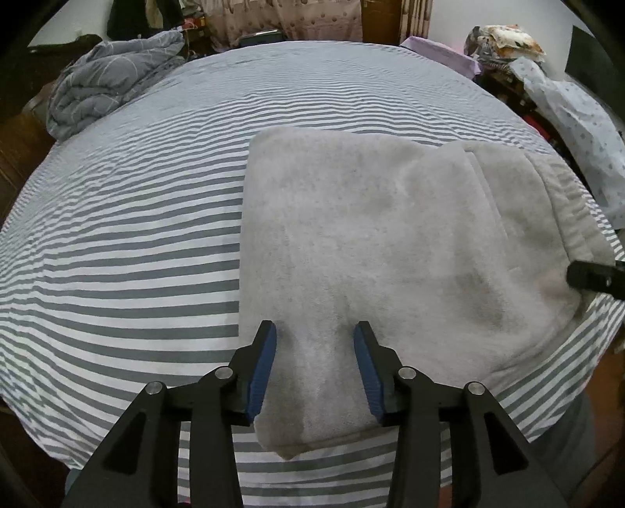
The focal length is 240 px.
**Is the surface at (250, 370) farther from the camera than the surface at (454, 285)?**
no

**The surface at (380, 169) further away than the surface at (256, 408)?**
yes

**What is the depth value of the grey-and-white striped sheet at (136, 235) (inches)?**
About 7.2in from the camera.

